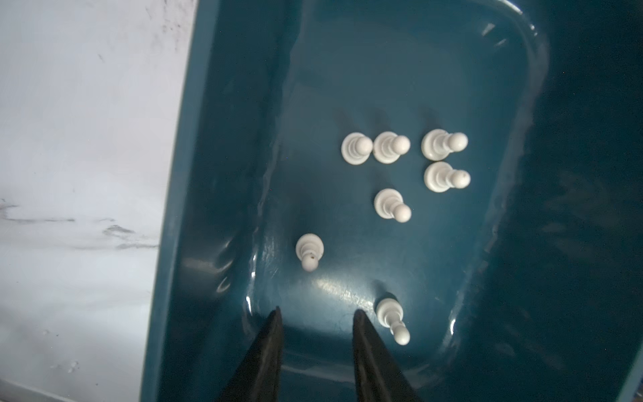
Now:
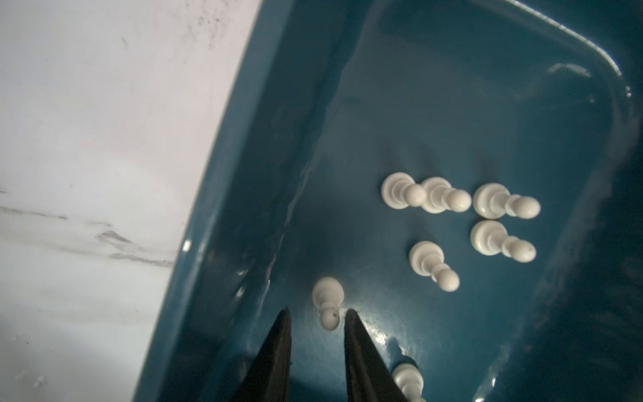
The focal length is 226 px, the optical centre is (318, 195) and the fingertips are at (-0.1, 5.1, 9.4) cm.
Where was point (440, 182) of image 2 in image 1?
[389, 135]
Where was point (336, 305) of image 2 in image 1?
[317, 253]
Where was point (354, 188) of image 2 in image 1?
[319, 153]
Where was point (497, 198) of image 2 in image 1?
[437, 140]
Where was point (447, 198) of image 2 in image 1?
[391, 144]
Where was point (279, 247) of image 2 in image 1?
[259, 215]
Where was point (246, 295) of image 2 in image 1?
[237, 260]
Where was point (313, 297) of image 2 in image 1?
[297, 250]
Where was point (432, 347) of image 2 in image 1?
[408, 281]
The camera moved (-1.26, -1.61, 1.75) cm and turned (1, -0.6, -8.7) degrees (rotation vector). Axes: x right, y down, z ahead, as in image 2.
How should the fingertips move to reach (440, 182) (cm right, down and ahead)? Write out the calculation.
Match in image 1: (389, 135)
Lens distortion: small
Corrected for the turn = (389, 135) rotated by (-1, 0.6, 8.7) degrees = (399, 151)
Shift in x = 399 − 440 = -41 px
Pixels from centre = 399 − 318 = 81 px
Depth = (focal length × move right − pixels from centre × move ahead) / shift = (226 × (-1.26) − 81 × 1.75) / (-41) = (-284.76 − 141.75) / (-41) = -426.51 / (-41) = 10.4 cm
Right of the camera = (x − centre x) × depth / focal length = (440 − 318) × 10.4 / 226 = 5.6 cm
Down from the camera = (y − centre y) × depth / focal length = (182 − 195) × 10.4 / 226 = -0.6 cm
Offset = (right, down, depth) − fingertips = (5.6, -0.6, 10.4) − (-0.1, 5.1, 9.4) = (5.7, -5.7, 1.0) cm
Between the fingers? no
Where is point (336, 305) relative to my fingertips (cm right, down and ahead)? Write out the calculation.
Match in image 1: (317, 253)
Lens distortion: small
Corrected for the turn = (317, 253) rotated by (-1, 0.6, 8.7) degrees = (310, 257)
Shift in y = 257 − 305 = -48 px
Pixels from centre = 257 − 195 = 62 px
Depth = (focal length × move down − pixels from centre × move ahead) / shift = (226 × (-1.61) − 62 × 1.75) / (-48) = (-363.86 − 108.5) / (-48) = -472.36 / (-48) = 9.8 cm
Right of the camera ≈ 0.8 cm
Down from the camera ≈ 4.5 cm
Offset = (right, down, depth) − fingertips = (0.8, 4.5, 9.8) − (-0.1, 5.1, 9.4) = (0.9, -0.6, 0.4) cm
Between the fingers? maybe
